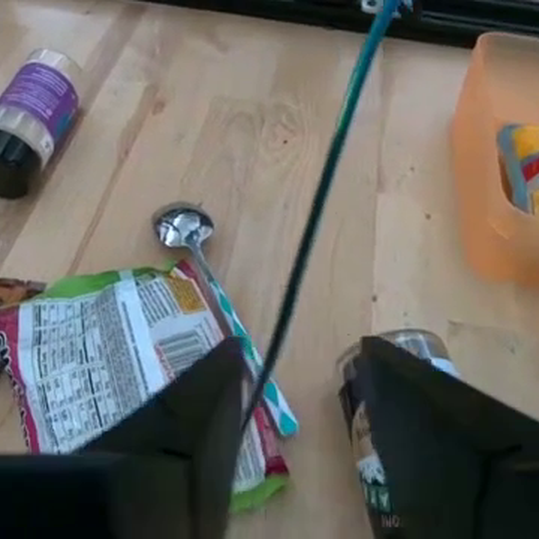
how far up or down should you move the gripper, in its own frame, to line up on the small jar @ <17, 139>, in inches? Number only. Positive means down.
-1.0
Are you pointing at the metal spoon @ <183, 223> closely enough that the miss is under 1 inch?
no
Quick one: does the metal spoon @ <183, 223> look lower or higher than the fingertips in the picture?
higher
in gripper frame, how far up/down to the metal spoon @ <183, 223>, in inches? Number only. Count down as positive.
1.1
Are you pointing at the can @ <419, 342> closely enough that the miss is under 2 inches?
no
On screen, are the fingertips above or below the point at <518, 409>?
above
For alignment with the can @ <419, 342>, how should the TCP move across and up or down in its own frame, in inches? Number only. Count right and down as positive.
[2.6, 2.1]
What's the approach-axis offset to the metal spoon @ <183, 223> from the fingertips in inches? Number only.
8.4
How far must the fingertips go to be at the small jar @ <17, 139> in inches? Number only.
11.0
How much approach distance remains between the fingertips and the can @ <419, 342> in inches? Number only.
4.1
